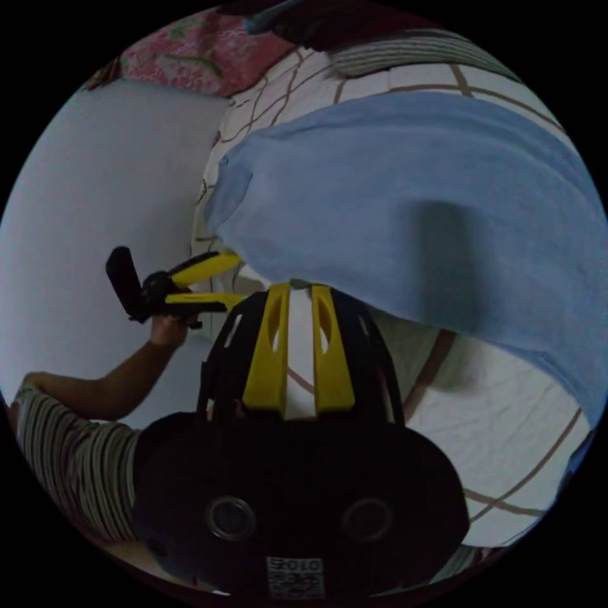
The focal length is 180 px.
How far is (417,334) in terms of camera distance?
0.436 feet

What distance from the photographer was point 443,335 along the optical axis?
4.63 inches

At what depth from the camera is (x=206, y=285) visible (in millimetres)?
538

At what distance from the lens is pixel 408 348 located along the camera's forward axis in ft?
0.458

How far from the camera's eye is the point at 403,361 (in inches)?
5.68
